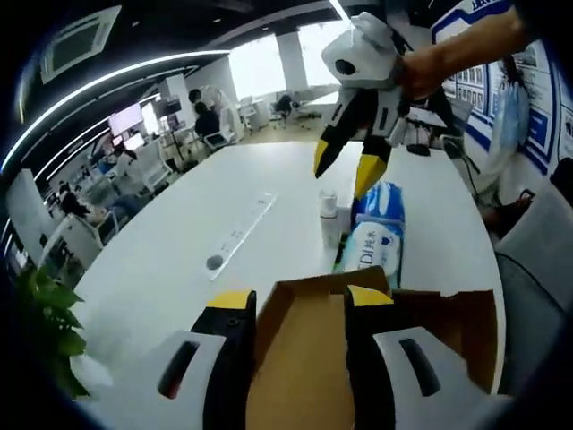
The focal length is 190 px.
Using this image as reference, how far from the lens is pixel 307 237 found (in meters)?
0.386

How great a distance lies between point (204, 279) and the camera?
336 millimetres

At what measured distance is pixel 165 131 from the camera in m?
2.953

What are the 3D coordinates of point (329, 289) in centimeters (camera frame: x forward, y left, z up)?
(22.5, -4.5, -10.3)

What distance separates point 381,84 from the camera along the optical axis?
0.147 metres

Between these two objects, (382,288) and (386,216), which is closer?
(382,288)

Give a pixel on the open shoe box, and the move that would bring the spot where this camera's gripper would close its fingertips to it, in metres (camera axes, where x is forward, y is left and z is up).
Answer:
[309,357], offset (0.046, -0.020, -0.122)

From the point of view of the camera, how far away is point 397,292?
17.5 centimetres

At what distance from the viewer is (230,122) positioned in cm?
313.7

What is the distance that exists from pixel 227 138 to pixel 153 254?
277.9 centimetres

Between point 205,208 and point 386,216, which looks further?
point 205,208

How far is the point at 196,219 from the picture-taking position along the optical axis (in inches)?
19.89

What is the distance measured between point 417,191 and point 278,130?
3883 millimetres

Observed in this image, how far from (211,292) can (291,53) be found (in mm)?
5240

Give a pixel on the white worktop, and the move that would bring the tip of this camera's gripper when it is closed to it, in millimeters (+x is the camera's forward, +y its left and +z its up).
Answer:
(179,269), offset (238, 261, -87)

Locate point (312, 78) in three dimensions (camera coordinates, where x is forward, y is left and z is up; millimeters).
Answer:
(3889, -451, 3234)

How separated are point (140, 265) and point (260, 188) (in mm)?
439

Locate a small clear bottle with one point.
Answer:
(329, 215)

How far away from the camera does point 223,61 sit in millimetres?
4105

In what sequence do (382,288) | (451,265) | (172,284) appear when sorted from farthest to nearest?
1. (172,284)
2. (451,265)
3. (382,288)
